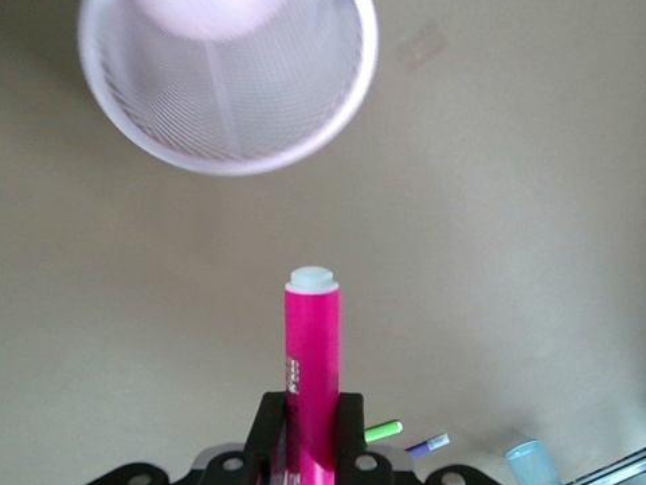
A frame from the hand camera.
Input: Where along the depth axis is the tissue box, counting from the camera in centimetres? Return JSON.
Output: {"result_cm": null}
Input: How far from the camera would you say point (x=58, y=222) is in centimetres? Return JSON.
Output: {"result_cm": 31.3}
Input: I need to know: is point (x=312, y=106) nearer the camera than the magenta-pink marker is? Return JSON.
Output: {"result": false}
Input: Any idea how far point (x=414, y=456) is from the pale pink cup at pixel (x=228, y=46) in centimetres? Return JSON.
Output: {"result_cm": 77.2}
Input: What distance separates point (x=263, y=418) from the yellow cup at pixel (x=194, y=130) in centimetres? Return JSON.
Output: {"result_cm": null}
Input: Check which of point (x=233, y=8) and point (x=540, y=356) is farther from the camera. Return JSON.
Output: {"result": "point (x=540, y=356)"}
